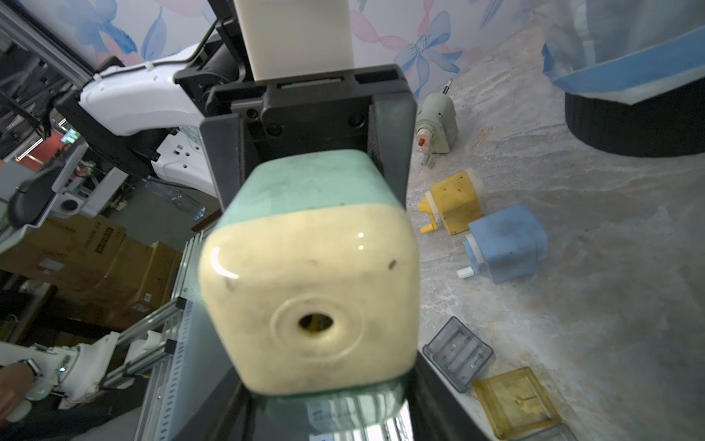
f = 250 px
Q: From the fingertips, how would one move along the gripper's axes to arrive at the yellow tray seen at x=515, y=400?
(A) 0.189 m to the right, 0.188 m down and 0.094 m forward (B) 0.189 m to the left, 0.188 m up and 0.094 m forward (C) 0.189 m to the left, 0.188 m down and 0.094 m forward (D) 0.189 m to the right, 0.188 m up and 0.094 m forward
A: A
